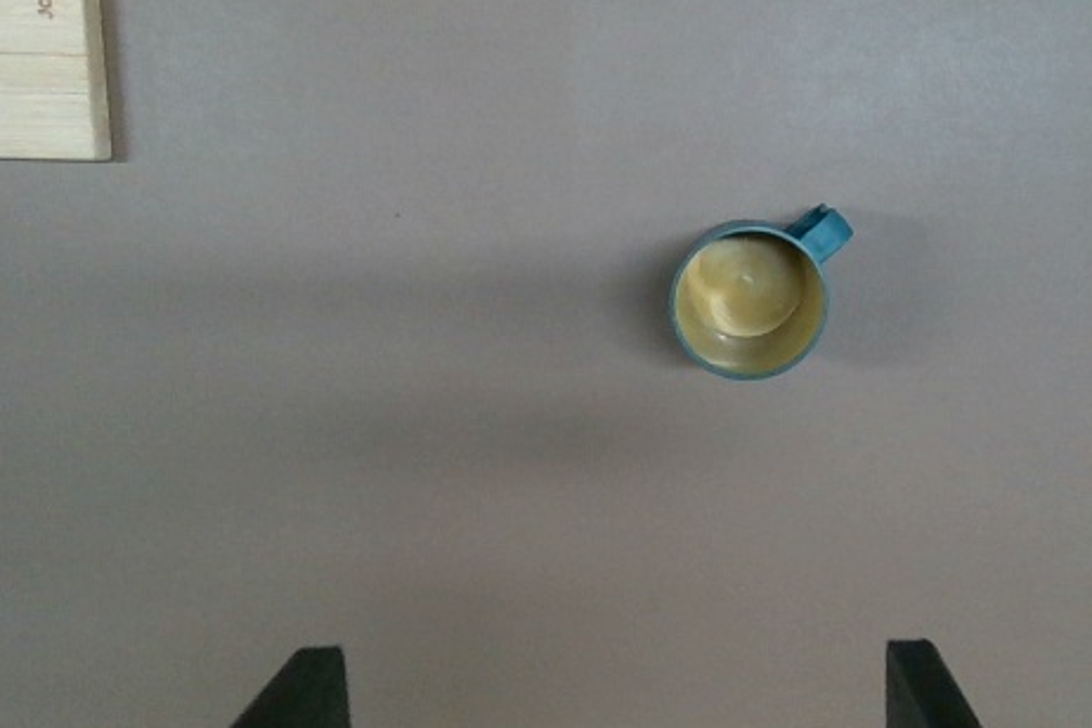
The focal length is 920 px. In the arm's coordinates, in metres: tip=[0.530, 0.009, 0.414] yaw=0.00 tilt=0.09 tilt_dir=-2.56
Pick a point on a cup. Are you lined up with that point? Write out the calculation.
Cup: pixel (750, 299)
Where the gripper would land: (710, 305)
Error right in the picture ≈ 0.025 m
Error up in the picture ≈ 0.004 m
Picture right, in the arm's axes = (cos(yaw), sin(yaw)) = (cos(0.00), sin(0.00)) = (1.000, 0.000)
Picture up, in the arm's axes = (-sin(yaw), cos(yaw)) = (0.000, 1.000)
Move = error right · picture right + error up · picture up = 0.025 · (1.000, 0.000) + 0.004 · (0.000, 1.000) = (0.025, 0.004) m
Target = tip + move = (0.530, 0.009) + (0.025, 0.004) = (0.555, 0.013) m
Length of the move = √(0.025² + 0.004²) = 0.025 m
Lined up (within 0.02 m)? 0.025 ≥ 0.02, so no
